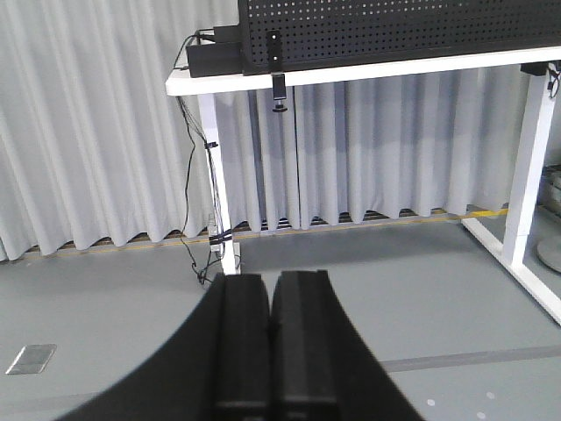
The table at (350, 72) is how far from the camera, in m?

1.005 metres.

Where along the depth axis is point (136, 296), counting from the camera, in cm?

163.9 centimetres.

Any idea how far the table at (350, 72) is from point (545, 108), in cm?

75.2 centimetres.

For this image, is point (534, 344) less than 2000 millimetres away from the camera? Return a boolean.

True

